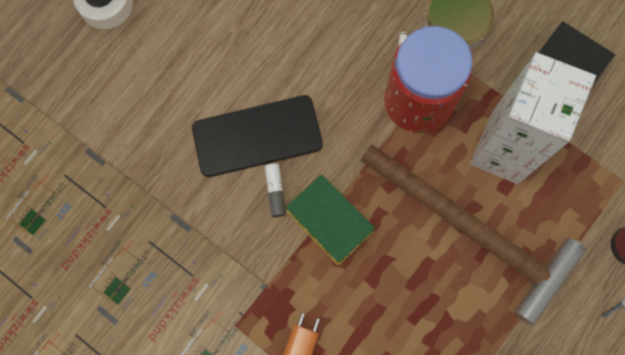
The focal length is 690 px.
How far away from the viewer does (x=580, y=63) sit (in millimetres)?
878

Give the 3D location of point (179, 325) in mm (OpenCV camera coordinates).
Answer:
(-337, 373, 1719)

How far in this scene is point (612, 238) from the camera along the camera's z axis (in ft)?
2.804

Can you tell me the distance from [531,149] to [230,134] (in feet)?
1.191

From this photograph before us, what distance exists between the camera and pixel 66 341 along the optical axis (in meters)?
1.712

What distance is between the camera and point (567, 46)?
2.900 ft

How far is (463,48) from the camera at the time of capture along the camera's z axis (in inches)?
30.59

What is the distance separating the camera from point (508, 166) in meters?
0.829

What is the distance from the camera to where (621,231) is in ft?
2.744

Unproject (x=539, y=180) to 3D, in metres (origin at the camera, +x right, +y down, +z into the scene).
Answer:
(0.280, 0.004, 0.875)

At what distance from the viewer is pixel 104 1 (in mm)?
892

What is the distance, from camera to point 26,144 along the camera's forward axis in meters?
1.838

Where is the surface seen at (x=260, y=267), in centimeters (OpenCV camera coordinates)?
(-6.4, 11.2, 85.3)
